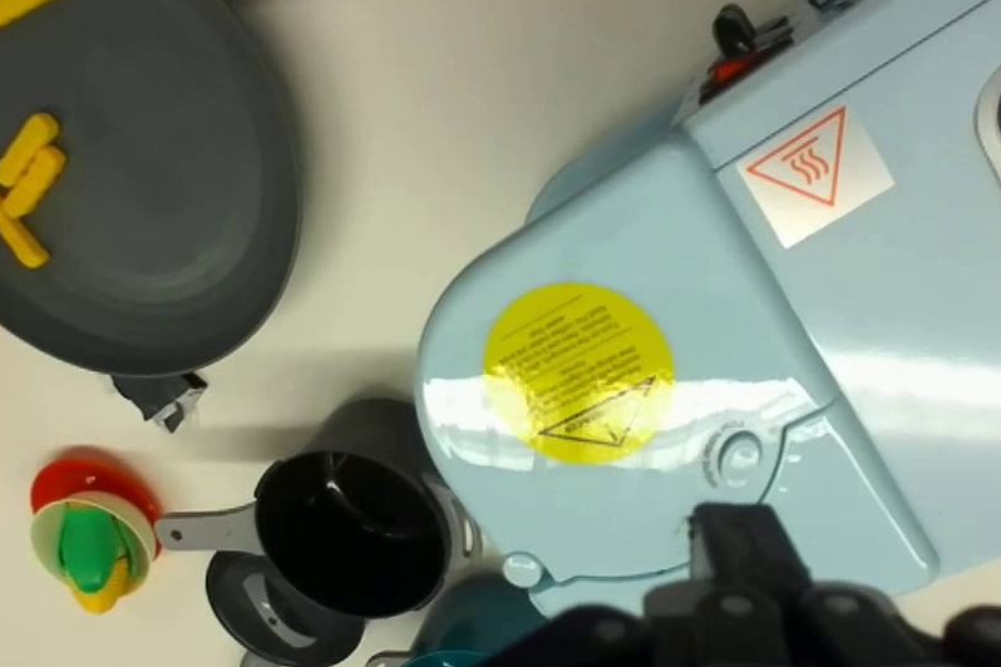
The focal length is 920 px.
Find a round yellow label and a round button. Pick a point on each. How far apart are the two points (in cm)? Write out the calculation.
Round yellow label: at (576, 349), depth: about 30.0 cm
Round button: at (743, 446), depth: about 30.4 cm
Offset across the image: about 6.4 cm
Depth offset = 30.4 - 30.0 = 0.4 cm
Total distance = sqrt(offset across the image^2 + depth offset^2) = sqrt(6.4^2 + 0.4^2) = 6.4 cm
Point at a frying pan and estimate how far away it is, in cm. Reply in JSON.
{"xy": [163, 223], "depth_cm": 53.1}
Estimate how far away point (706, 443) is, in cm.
30.5
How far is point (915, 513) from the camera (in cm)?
31.1
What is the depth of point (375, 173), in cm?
50.0
